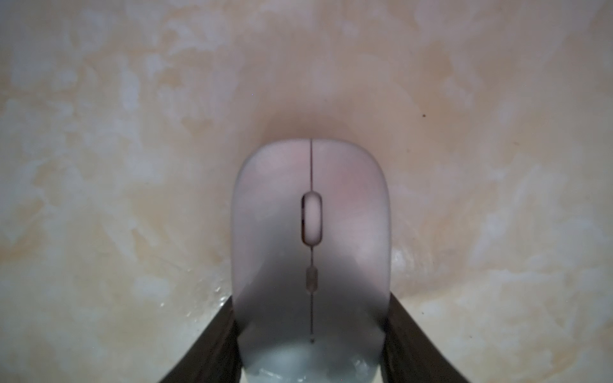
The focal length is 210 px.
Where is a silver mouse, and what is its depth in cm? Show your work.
Pixel: (311, 197)
Opposite edges: (231, 261), (390, 261)
Apparent span = 390 - 231 = 159 px
True span ≈ 5.4 cm
Depth = focal length × true span / apparent span = 210 × 5.4 / 159 = 7.1 cm
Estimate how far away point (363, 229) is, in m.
0.072
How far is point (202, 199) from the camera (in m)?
0.092
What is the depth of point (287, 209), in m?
0.070
